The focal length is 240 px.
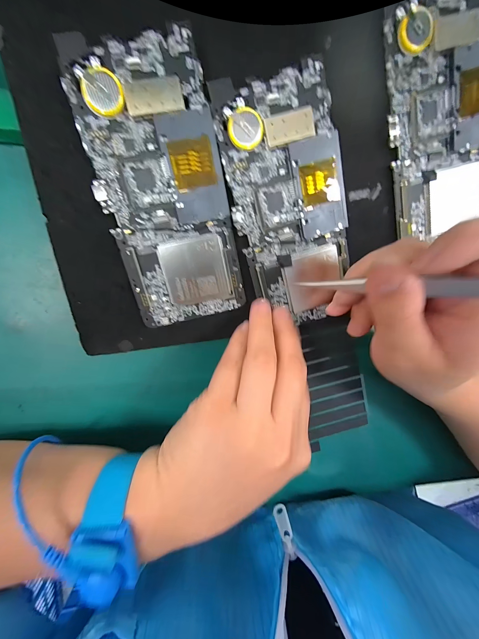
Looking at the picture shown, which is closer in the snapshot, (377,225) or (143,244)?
(143,244)

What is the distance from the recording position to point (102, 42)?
12.2 centimetres

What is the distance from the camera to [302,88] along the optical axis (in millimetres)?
141

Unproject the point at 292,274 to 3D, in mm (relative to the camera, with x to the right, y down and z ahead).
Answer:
(38, -32, 172)

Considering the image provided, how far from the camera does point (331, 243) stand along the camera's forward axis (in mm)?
173

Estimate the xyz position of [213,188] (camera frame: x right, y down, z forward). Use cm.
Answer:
(-1.6, -7.9, 14.6)

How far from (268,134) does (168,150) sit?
0.193 feet

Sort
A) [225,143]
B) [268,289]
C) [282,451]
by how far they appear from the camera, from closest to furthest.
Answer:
[282,451]
[225,143]
[268,289]

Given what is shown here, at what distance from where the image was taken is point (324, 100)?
0.144 meters

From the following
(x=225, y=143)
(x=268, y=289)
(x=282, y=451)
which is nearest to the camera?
(x=282, y=451)

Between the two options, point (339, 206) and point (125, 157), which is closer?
point (125, 157)

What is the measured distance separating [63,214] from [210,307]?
103 mm

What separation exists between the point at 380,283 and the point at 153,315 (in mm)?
137

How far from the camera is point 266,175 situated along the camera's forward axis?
152 millimetres

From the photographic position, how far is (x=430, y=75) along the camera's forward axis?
0.151m

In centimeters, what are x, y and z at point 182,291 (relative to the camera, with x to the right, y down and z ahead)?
(-3.9, -1.9, 16.3)

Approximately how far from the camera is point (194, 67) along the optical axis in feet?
0.430

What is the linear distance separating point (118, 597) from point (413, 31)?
370mm

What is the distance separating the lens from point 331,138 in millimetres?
149

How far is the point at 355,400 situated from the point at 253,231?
7.07 inches

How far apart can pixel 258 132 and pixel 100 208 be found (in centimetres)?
10.4

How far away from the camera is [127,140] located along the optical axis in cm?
13.6

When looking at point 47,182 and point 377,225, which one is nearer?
point 47,182
